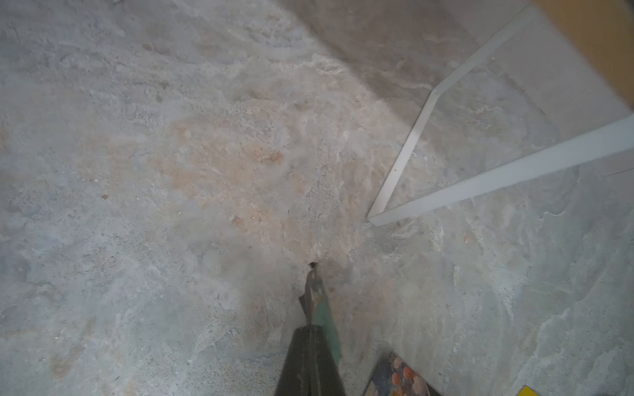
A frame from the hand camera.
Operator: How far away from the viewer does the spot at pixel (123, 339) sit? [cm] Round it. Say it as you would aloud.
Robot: fourteen centimetres
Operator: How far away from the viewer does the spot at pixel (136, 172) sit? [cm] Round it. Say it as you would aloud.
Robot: sixteen centimetres
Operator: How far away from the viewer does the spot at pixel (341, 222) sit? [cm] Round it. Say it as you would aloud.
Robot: twenty centimetres
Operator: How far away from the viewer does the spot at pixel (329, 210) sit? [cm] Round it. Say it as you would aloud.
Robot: twenty centimetres
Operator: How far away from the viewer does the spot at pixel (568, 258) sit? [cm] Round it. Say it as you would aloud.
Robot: twenty-nine centimetres
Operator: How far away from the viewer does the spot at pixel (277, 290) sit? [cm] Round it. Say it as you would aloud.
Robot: seventeen centimetres
